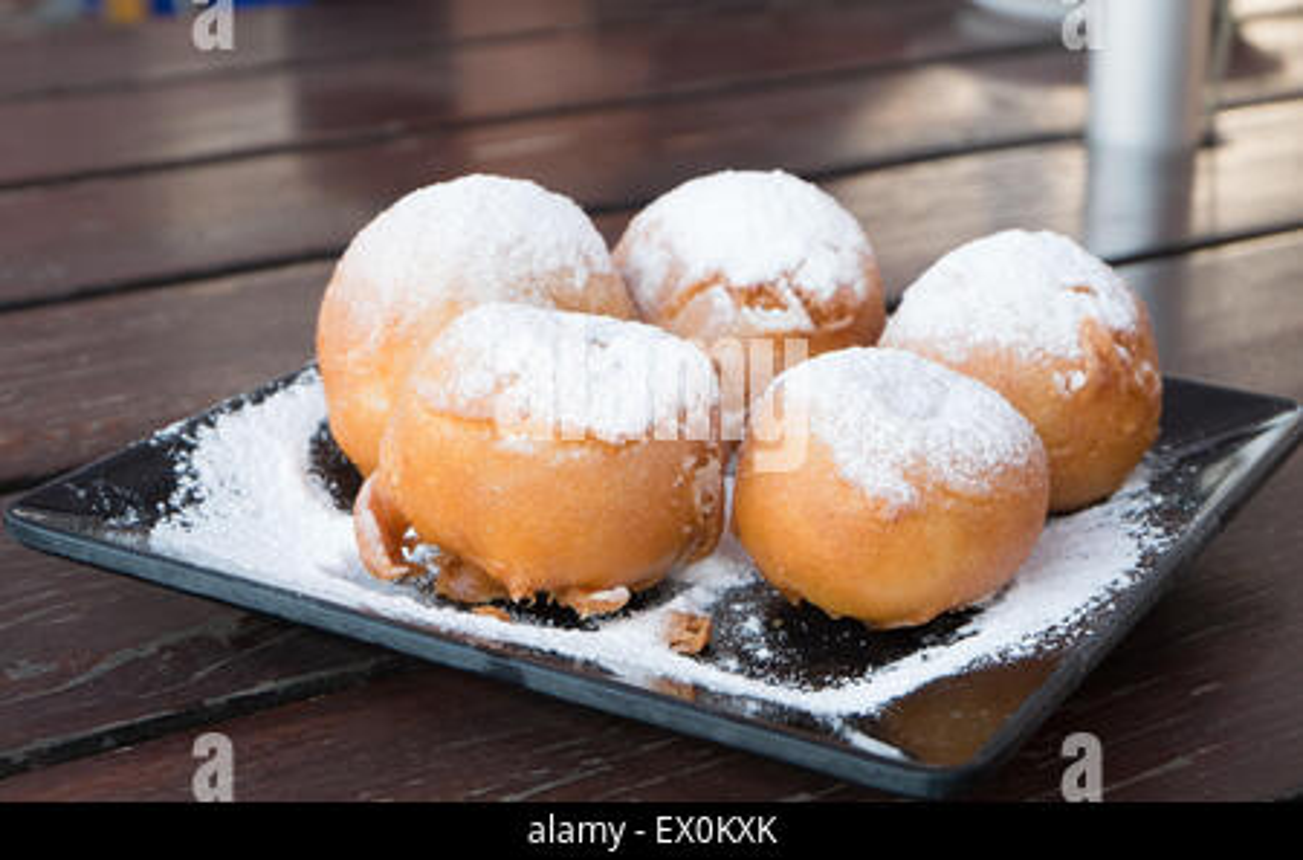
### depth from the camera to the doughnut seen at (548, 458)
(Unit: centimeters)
47.4 cm.

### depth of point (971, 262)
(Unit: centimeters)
53.2 cm.

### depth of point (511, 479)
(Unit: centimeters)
47.6 cm.

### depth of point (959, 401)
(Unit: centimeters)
48.3 cm.

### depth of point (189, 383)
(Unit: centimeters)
63.8 cm.

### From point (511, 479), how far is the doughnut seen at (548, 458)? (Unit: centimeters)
0.8 cm.

